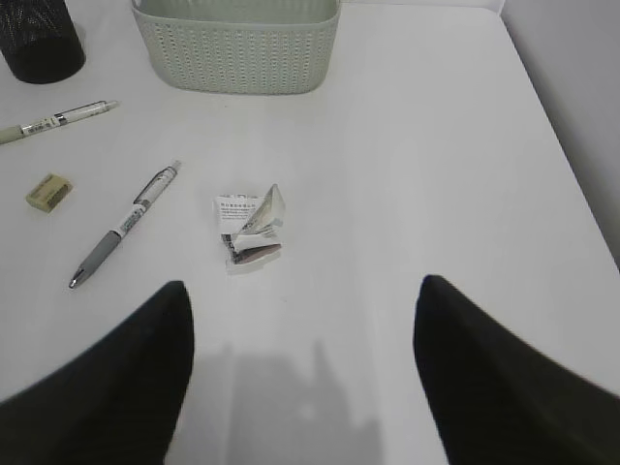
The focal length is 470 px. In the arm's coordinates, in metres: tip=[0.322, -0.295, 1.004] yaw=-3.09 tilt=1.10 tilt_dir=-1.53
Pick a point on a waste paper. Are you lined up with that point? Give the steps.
Waste paper: at (250, 228)
Where the gripper would land, going straight down: below the image
Offset right in the image ≈ -0.041 m
Offset up in the image ≈ 0.181 m
Image right, in the arm's axes = (cos(yaw), sin(yaw)) = (cos(-3.09), sin(-3.09)) = (-0.999, -0.052)
Image up, in the arm's axes = (-sin(yaw), cos(yaw)) = (0.052, -0.999)
Move = offset right × image right + offset up × image up = -0.041 × (-0.999, -0.052) + 0.181 × (0.052, -0.999) = (0.050, -0.179) m
New position = tip + move = (0.322, -0.295) + (0.050, -0.179) = (0.372, -0.474) m
Length of the move = √(0.050² + (-0.179)²) = 0.186 m
Lined up (within 0.02 m)? 0.186 ≥ 0.02, so no
